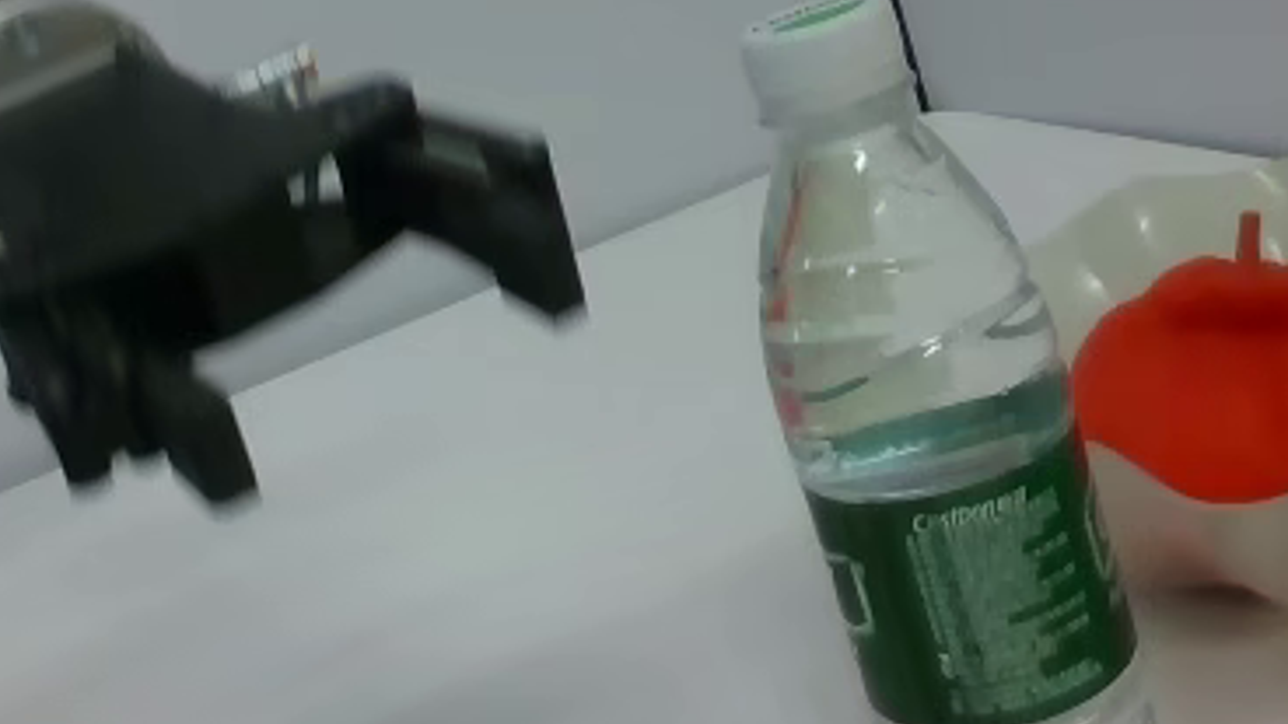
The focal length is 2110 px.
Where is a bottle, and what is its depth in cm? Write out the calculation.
Pixel: (918, 379)
Edges: (794, 459), (1066, 379)
Size in the image = √((1066 - 794)² + (459 - 379)²) = 284 px
Real size ≈ 5.8 cm
Depth = focal length · real size / size in the image = 2110 · 5.8 / 284 = 43.1 cm
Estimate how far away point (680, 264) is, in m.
0.92
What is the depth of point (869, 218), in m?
0.43
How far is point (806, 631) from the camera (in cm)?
56.5
